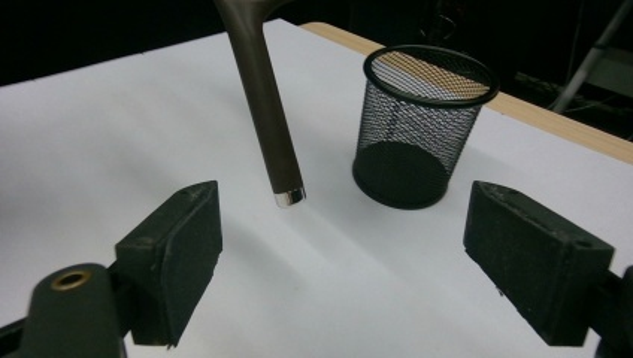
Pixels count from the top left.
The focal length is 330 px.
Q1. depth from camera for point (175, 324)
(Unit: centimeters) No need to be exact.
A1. About 7 centimeters.

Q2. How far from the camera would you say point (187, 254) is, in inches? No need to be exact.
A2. About 3 inches.

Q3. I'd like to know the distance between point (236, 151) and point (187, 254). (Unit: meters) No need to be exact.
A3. About 0.24 meters.

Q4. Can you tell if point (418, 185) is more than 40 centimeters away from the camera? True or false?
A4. False.

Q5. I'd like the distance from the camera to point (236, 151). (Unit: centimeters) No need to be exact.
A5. About 30 centimeters.

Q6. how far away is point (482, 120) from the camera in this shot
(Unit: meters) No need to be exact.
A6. About 0.36 meters.

